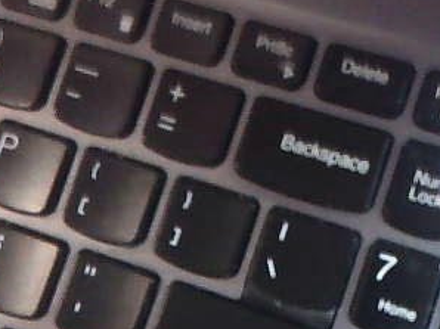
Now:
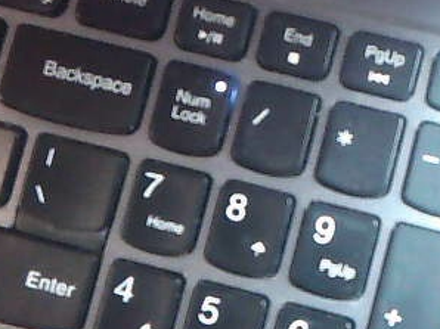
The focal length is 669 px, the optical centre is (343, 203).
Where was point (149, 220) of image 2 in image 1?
[381, 304]
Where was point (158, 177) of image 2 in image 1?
[392, 260]
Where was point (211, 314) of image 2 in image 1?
out of view
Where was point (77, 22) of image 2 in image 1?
[315, 97]
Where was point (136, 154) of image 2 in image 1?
[369, 233]
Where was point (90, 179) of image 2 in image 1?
[321, 256]
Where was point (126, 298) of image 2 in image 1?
out of view
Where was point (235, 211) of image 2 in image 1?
out of view
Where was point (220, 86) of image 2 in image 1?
out of view
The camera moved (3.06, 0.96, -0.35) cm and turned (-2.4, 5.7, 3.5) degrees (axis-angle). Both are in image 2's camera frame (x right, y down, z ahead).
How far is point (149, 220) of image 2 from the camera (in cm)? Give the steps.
Same point in image 1: (381, 304)
Lens distortion: small
Without the rotation = (381, 304) rotated by (2.4, -5.7, -3.5) degrees = (320, 275)
Disparity in x = 320 - 149 = 171 px
Pixels from centre = 320 - 343 = -23 px
Depth = (focal length * move right - pixels from centre * move ahead) / disparity = (669 * 3.06 - (-23) * (-0.35)) / 171 = (2047.14 - 8.05) / 171 = 2039.09 / 171 = 11.9 cm
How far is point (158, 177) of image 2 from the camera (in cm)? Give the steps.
Same point in image 1: (392, 260)
Lens distortion: small
Without the rotation = (392, 260) rotated by (2.4, -5.7, -3.5) degrees = (328, 231)
Disparity in x = 328 - 158 = 170 px
Pixels from centre = 328 - 343 = -15 px
Depth = (focal length * move right - pixels from centre * move ahead) / disparity = (669 * 3.06 - (-15) * (-0.35)) / 170 = (2047.14 - 5.25) / 170 = 2041.89 / 170 = 12.0 cm
